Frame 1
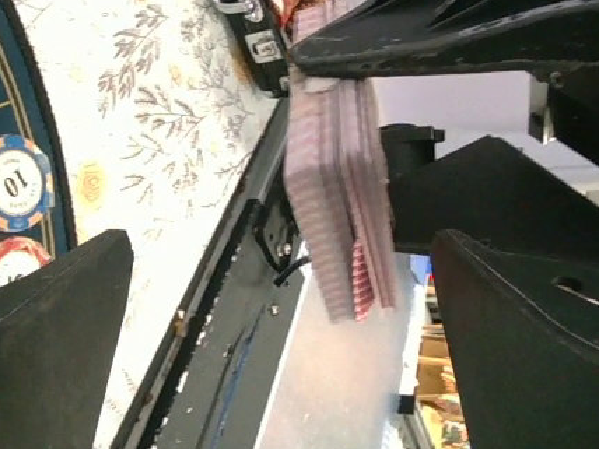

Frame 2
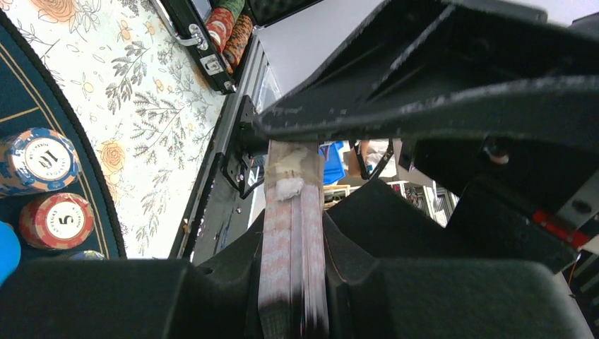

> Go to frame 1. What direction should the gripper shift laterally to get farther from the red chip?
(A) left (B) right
(B) right
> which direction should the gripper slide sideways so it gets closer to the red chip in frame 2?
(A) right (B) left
(B) left
